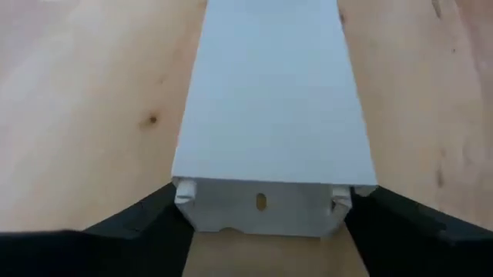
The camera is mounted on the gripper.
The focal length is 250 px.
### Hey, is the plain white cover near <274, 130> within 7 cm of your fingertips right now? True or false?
true

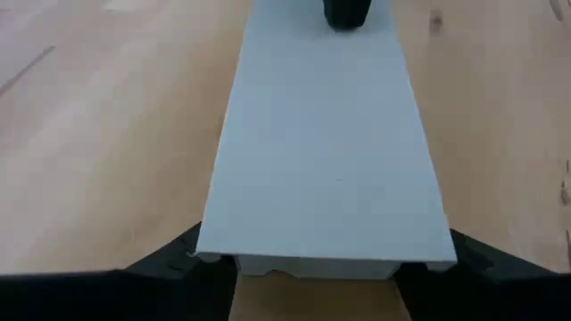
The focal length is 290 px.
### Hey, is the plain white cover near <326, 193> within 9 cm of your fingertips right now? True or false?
true

